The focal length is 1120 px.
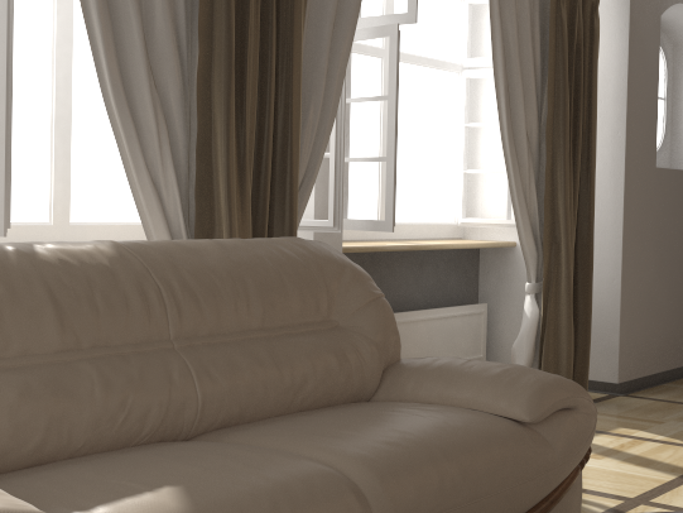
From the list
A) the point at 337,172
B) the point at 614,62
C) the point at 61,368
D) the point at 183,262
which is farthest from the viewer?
the point at 614,62

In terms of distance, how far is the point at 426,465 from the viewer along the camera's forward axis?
98.0 inches

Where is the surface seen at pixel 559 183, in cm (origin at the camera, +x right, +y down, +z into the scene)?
(109, -36, 554)

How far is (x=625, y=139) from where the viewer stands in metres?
5.97

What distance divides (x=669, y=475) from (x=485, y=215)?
257 centimetres

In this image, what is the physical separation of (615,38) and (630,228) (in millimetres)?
1029

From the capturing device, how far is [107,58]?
136 inches

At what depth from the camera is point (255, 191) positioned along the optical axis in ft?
13.0

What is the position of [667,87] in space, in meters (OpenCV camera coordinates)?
(2.04, -1.05, 6.93)

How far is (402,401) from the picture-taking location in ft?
10.3

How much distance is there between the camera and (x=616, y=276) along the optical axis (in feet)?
19.8

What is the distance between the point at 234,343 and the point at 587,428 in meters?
1.00

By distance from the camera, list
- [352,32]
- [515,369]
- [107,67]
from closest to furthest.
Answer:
[515,369] < [107,67] < [352,32]

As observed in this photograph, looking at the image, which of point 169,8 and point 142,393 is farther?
point 169,8

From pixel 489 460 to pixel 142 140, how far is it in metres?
1.62

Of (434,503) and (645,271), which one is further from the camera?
(645,271)

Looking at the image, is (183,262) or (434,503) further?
(183,262)

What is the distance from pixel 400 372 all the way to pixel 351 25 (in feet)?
5.54

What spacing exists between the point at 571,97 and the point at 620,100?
491 mm

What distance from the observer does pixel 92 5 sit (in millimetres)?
3400

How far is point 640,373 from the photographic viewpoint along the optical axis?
247 inches

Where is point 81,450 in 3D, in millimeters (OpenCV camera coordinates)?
(-549, 409, 2390)

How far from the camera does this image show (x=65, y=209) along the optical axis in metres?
4.38
